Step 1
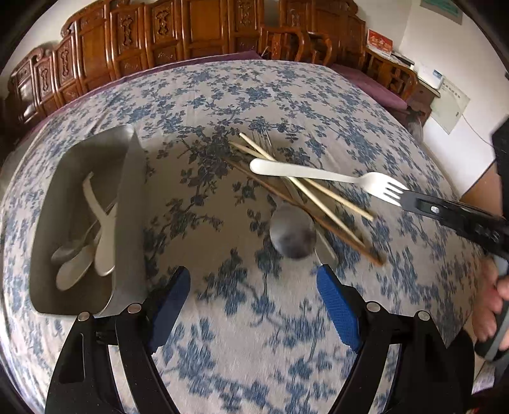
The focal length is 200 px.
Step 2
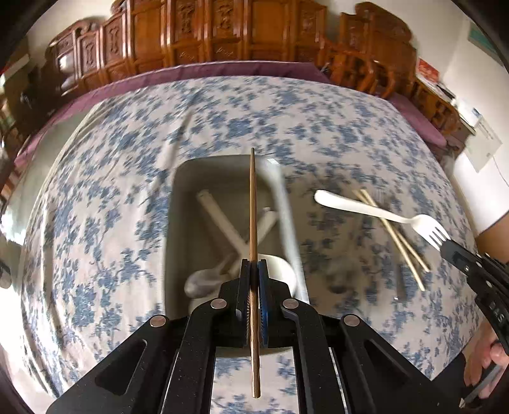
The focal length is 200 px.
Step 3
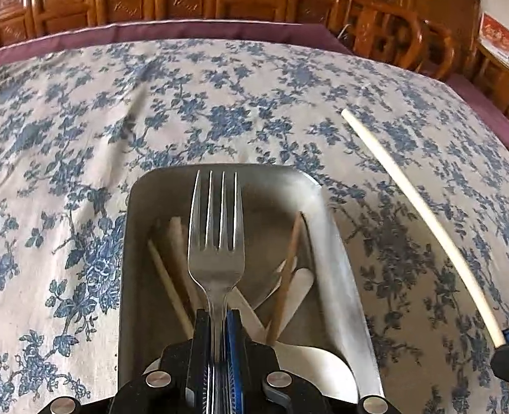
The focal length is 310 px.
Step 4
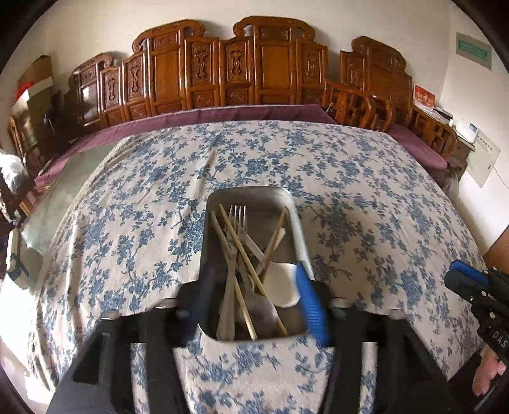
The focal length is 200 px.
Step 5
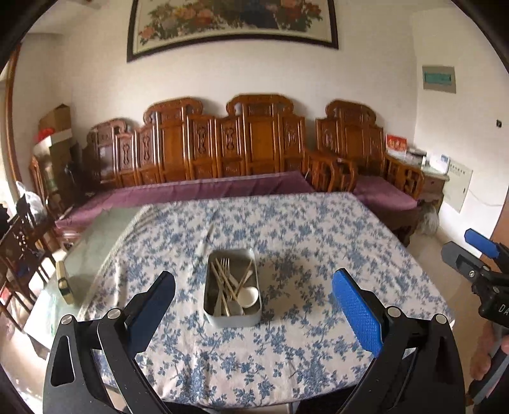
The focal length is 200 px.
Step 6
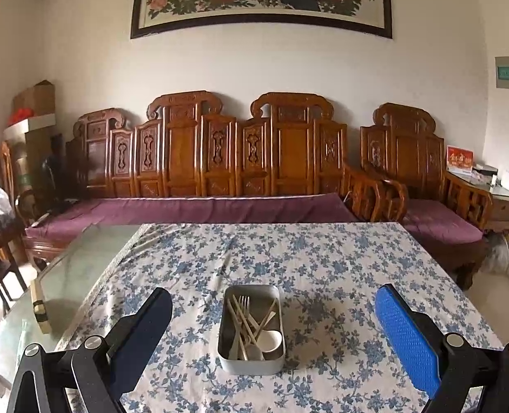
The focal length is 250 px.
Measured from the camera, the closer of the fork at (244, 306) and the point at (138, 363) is the point at (138, 363).
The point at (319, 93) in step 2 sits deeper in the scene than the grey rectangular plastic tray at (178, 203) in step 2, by 23.9 cm.
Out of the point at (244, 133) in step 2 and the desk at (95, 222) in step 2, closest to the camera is the desk at (95, 222) in step 2.
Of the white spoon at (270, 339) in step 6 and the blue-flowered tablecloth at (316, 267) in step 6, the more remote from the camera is the blue-flowered tablecloth.
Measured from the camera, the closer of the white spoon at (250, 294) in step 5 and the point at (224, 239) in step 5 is the white spoon at (250, 294) in step 5.
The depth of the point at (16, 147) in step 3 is 26.3 cm.
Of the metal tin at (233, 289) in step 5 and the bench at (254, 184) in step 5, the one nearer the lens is the metal tin.
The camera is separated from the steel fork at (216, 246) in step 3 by 14.7 cm.
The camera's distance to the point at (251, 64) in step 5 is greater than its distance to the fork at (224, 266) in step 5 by 70.2 cm.
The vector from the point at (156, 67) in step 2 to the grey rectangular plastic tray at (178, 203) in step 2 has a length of 118.9 cm.
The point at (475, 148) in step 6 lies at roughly 147.0 cm from the camera.
